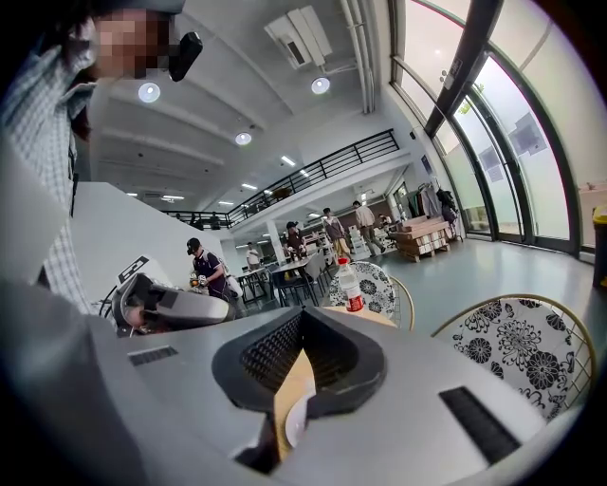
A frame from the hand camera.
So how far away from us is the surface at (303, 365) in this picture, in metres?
The surface at (303, 365) lies at roughly 0.29 meters from the camera.
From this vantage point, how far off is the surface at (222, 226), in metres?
The surface at (222, 226) has a depth from the camera of 5.85 meters.
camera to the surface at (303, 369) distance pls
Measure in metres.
The distance from the camera to the surface at (303, 369) is 0.27 meters.
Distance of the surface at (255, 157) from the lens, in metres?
Along the camera's viewing axis, the surface at (255, 157) is 4.60 meters out.
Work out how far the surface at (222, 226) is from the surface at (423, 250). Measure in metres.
Measured in 3D, the distance from the surface at (222, 226) to the surface at (423, 250) is 6.89 meters.
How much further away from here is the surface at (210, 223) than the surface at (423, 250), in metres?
Subtracting the depth of the surface at (423, 250) from that of the surface at (210, 223) gives 3.25 meters.
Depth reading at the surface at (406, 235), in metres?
The camera is separated from the surface at (406, 235) by 2.40 meters.
